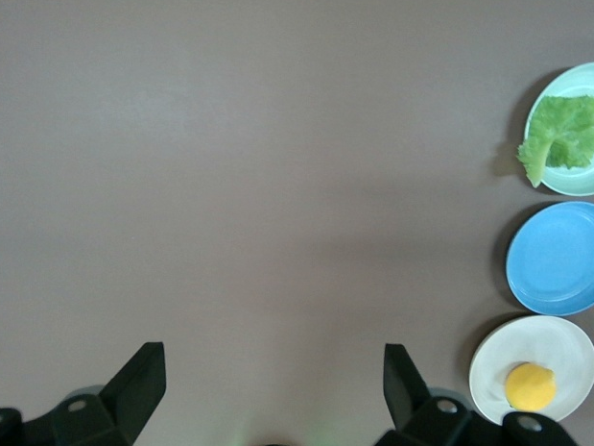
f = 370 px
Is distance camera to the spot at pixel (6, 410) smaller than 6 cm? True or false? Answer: False.
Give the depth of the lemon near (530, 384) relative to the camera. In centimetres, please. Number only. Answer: 64.9
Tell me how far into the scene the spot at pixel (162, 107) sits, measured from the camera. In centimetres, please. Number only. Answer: 56.8
